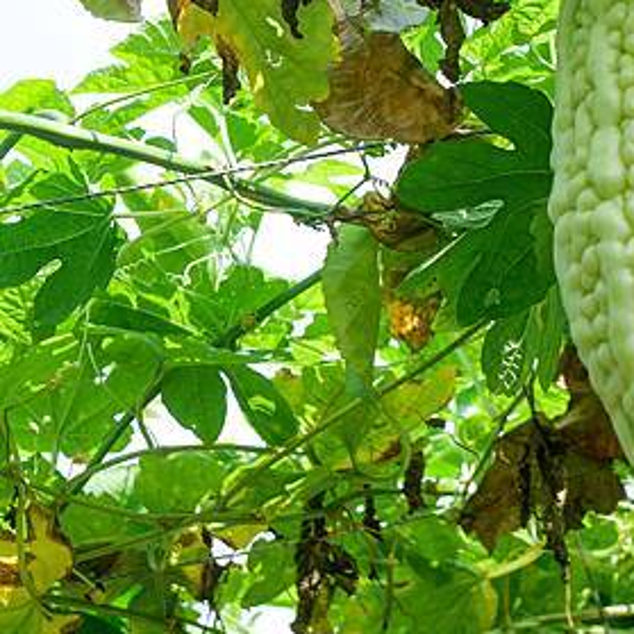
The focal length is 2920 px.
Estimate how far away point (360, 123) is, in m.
1.340
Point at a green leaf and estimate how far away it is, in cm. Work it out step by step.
Pixel: (491, 203)
Opposite edges: (485, 319), (496, 82)
Span in pixels = √((496 − 485)² + (319 − 82)²) = 237 px
True span ≈ 10.6 cm
Depth = focal length × true span / span in pixels = 2920 × 10.6 / 237 = 130.6 cm
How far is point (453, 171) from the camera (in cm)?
130.7
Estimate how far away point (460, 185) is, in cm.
130.7
